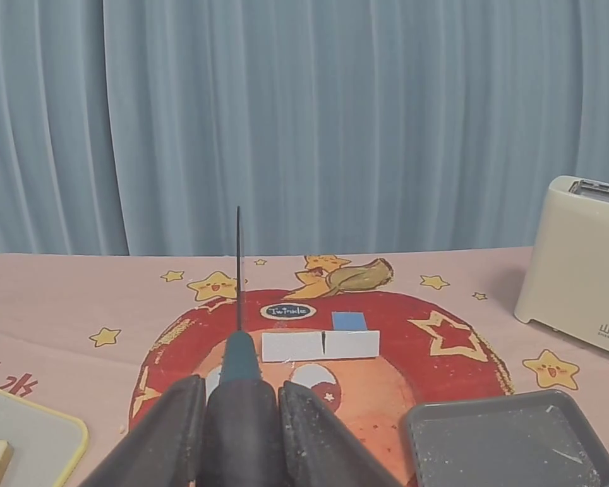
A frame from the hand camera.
Input: I need to know: is the point at 449,236 nearer the camera than the point at 480,261 is?
Output: No.
Input: In terms of distance to the camera, which is greater: the point at 388,294 or the point at 486,161?
Output: point at 486,161
Input: Work out whether the point at 106,247 or the point at 196,419 is the more distant one.
Output: point at 106,247
Input: If you measured straight from the point at 449,236 to the point at 388,294 with a ruler, what would you get? Measure in centimeters. Roughly is fine. Just the number.
Output: 79
Input: How far is the point at 268,19 from me, looking through this camera? Measure in centimeters. Roughly is fine. Just the number.
Output: 81
Input: Now find how far the point at 268,19 is from the point at 480,261. Measure in centimeters. Roughly is fine. Just the number.
Output: 82
Input: How distant is the point at 196,419 from the point at 486,161? Measure in centimeters. Roughly is fine. Just the number.
Output: 114
